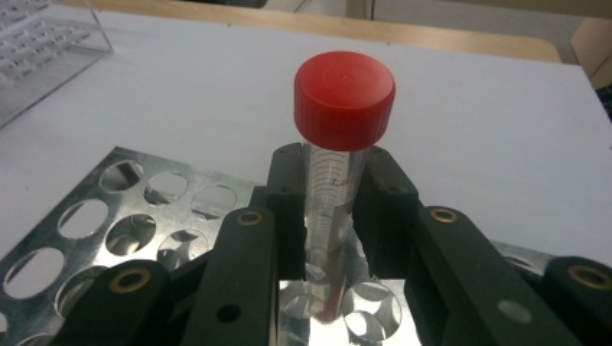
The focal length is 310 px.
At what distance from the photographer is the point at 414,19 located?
6.421 feet

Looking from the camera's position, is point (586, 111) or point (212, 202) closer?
point (212, 202)

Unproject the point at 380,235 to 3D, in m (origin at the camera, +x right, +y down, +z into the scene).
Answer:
(0.019, 0.016, 0.079)

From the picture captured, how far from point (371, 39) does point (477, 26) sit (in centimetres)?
186.5

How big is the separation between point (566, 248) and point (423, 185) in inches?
3.61

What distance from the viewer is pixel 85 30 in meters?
0.335

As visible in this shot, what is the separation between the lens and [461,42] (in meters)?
0.402

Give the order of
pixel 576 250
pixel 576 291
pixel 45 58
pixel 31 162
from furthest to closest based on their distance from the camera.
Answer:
1. pixel 45 58
2. pixel 31 162
3. pixel 576 250
4. pixel 576 291

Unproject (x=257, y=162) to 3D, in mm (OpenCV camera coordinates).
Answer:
(-37, -8, 245)

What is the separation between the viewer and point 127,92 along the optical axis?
1.014 feet

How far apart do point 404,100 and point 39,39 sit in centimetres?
34.8

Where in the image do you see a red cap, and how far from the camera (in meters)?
(344,98), 0.060 meters

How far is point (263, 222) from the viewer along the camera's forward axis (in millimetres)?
72

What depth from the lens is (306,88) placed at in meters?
0.062

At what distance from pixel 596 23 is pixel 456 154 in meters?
1.862

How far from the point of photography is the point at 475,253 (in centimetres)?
6.2

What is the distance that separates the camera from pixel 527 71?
1.052 ft

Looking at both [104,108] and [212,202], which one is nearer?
[212,202]
